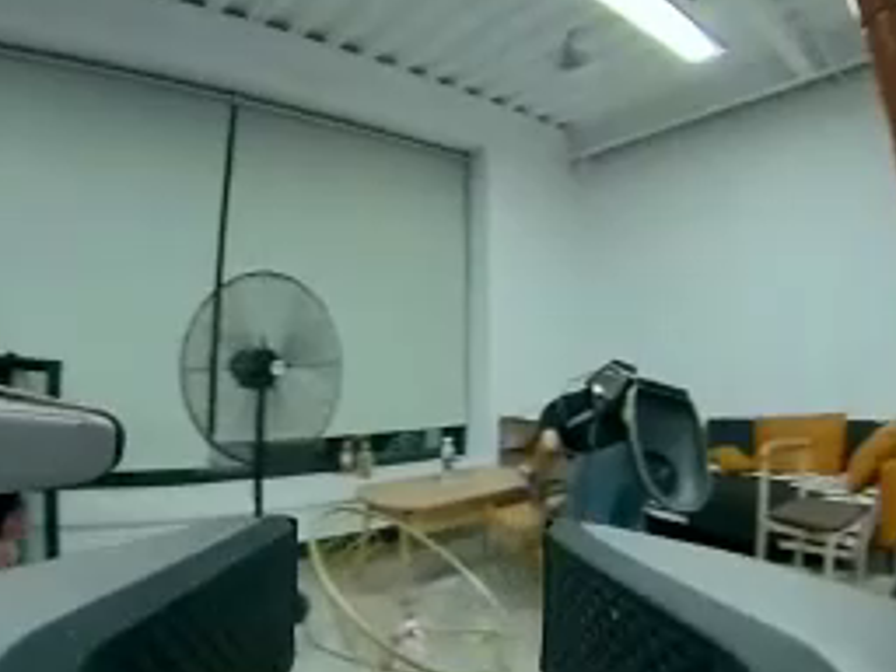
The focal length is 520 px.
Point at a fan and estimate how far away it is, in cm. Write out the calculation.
Pixel: (260, 358)
Edges: (210, 296), (311, 439)
Span in the image = sqrt((311 - 210)**2 + (439 - 296)**2) = 175 px
Physical span ~ 71.7 cm
Distance from the camera = focal length * physical span / span in the image = 520 * 71.7 / 175 = 213.1 cm
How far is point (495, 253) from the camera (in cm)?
347.1
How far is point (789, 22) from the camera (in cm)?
232.5
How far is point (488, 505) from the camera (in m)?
2.280
